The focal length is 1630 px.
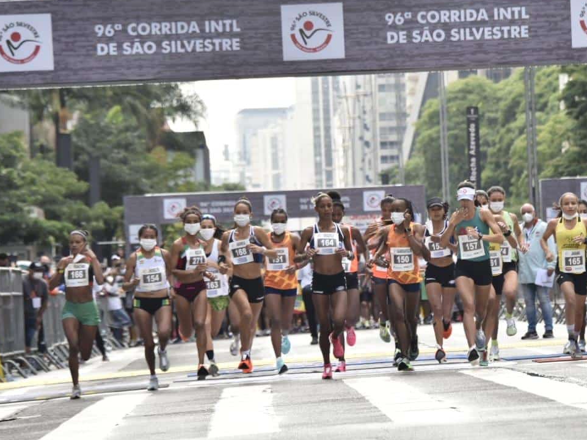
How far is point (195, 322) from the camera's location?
20078 mm

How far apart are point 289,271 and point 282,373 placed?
48.4 inches

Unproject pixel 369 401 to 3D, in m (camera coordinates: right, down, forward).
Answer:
(0.64, 1.53, 13.70)

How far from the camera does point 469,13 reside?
24.3m

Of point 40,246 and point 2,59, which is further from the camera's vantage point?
point 40,246

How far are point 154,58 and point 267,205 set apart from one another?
32674mm

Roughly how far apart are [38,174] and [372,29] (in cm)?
5373

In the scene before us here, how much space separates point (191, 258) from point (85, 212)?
58228 mm

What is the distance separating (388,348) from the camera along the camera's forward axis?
26.8 metres

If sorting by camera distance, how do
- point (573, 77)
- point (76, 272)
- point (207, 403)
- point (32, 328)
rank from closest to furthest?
point (207, 403), point (76, 272), point (32, 328), point (573, 77)

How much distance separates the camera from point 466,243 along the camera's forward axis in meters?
18.1

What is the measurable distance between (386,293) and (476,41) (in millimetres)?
4912

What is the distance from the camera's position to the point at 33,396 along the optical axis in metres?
19.8

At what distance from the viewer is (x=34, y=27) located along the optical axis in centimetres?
2412

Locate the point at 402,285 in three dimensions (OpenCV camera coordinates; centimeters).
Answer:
(124, 75, 1844)

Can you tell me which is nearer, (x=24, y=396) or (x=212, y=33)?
(x=24, y=396)

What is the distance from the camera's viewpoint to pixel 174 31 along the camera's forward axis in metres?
24.3

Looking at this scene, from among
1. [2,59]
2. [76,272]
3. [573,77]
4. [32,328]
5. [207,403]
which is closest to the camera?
[207,403]

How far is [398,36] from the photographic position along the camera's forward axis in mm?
24286

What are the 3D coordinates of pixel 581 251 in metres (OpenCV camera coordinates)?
(3.36, 0.37, 18.88)

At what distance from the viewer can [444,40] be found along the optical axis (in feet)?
79.6

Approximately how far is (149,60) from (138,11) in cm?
75

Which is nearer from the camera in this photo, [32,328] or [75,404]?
[75,404]
